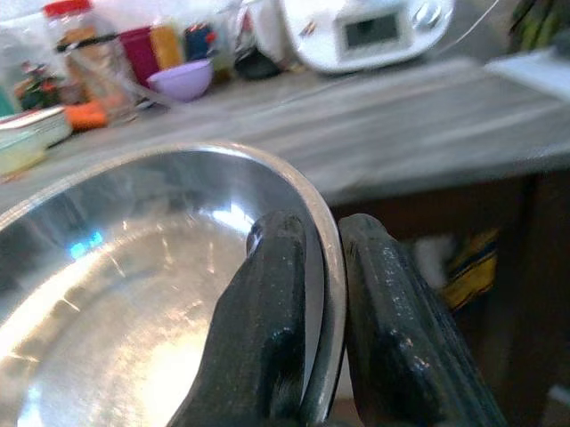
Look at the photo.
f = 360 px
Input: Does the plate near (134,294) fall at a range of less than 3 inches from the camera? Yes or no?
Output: No.
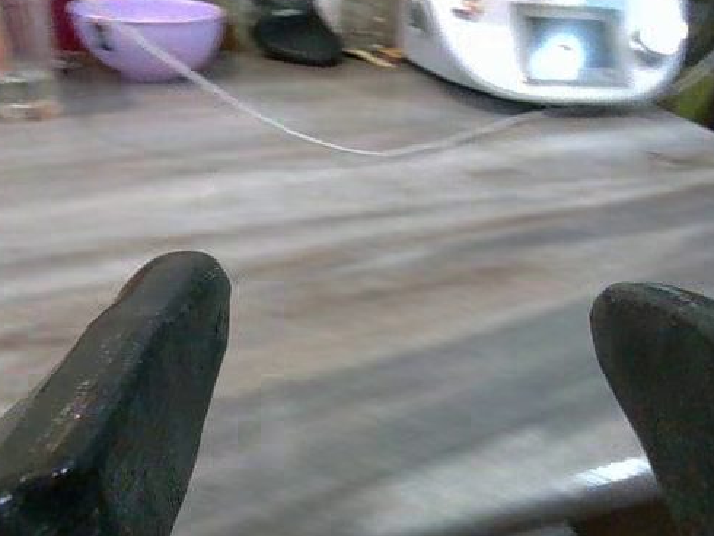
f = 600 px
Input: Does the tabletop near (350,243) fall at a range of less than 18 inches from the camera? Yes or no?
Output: Yes.
